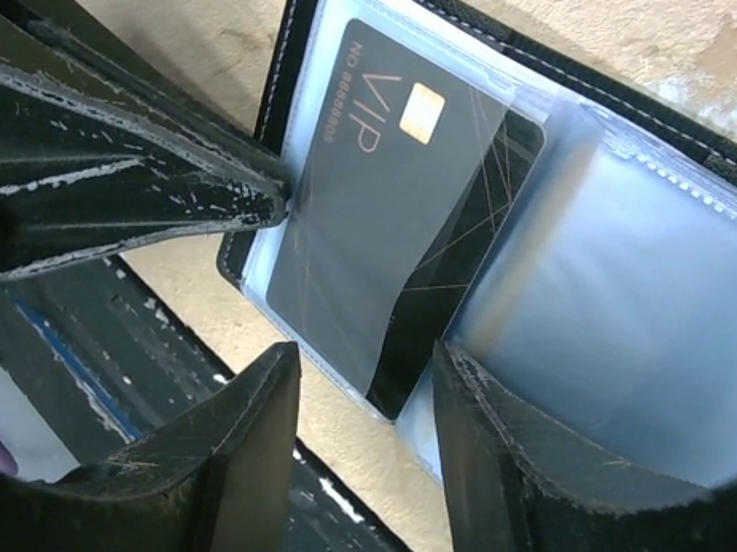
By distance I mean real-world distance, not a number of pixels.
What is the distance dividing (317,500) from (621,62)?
0.153m

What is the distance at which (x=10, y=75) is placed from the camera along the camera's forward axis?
0.395ft

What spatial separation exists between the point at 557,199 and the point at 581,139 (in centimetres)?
1.2

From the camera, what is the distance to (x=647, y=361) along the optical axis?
120 millimetres

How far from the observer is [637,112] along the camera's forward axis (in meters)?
0.116

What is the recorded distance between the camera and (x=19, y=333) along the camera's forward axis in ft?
0.933

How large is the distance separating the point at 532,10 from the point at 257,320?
12.0 cm

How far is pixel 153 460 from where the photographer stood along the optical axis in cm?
7.7

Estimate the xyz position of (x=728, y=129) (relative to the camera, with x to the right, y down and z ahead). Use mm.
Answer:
(64, -26, 110)

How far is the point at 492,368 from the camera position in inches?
5.43

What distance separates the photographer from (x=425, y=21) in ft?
0.439

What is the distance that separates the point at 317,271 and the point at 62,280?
14.2cm

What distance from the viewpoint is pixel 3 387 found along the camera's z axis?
311 millimetres

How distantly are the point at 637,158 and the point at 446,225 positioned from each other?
4.1cm

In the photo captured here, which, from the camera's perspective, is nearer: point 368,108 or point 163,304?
point 368,108

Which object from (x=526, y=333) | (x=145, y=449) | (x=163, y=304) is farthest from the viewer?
(x=163, y=304)

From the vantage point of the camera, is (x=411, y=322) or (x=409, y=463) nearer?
(x=411, y=322)

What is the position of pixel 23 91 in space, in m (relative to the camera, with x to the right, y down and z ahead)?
(-0.069, -0.037, 0.123)

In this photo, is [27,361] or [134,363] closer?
[134,363]

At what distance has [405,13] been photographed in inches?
5.35

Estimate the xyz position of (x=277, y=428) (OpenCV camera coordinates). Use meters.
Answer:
(-0.017, 0.028, 0.114)

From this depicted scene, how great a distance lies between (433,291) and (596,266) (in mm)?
37

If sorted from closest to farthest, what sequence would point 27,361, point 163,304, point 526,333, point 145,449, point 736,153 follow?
point 145,449
point 736,153
point 526,333
point 163,304
point 27,361
